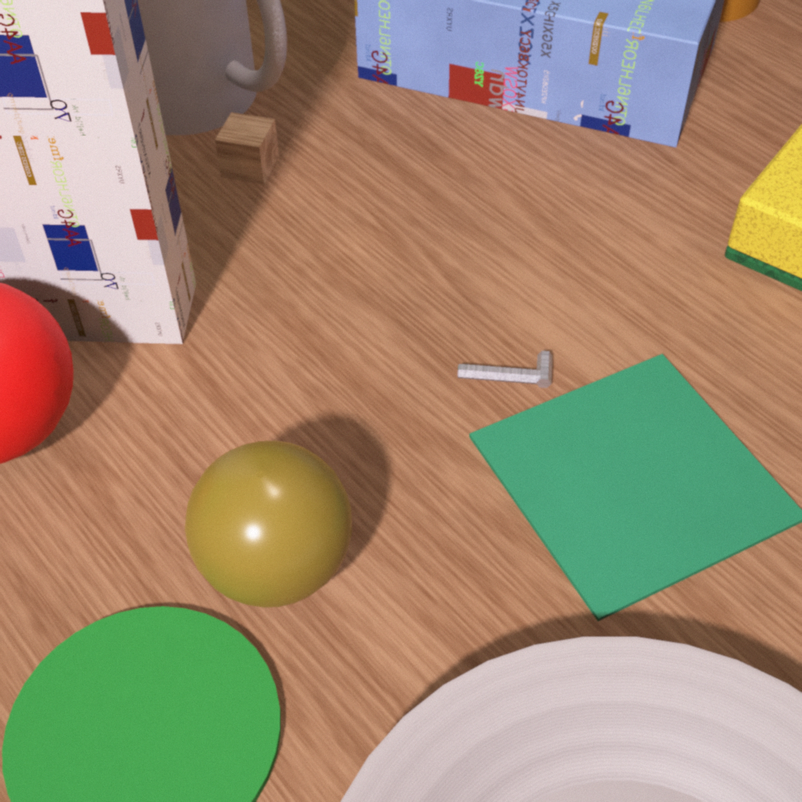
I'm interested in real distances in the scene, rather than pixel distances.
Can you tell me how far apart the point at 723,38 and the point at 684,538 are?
13.17 inches

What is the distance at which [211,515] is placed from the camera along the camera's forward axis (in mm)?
366

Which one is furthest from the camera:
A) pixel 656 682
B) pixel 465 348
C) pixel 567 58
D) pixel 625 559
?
pixel 567 58

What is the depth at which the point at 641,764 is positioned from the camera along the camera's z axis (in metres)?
0.36

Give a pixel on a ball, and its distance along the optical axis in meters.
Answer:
[268, 524], 0.361 meters

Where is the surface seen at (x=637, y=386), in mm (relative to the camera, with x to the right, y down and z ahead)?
(96, -6, 461)

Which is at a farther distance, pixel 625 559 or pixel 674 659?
pixel 625 559

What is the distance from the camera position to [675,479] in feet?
1.42

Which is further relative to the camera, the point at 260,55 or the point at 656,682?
the point at 260,55

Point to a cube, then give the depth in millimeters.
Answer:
(247, 147), 534 millimeters

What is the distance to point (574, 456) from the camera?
17.28 inches

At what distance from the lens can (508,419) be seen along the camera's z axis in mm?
451

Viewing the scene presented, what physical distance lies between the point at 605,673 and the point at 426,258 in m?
0.22

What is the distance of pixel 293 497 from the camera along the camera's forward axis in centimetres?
36.5

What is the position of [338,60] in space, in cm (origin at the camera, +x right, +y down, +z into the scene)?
(-3.4, -18.4, 61.5)

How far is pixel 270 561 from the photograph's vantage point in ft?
1.19

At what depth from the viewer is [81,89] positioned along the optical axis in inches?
15.16

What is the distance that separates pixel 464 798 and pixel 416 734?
2.4cm

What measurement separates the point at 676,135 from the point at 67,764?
39.7 cm
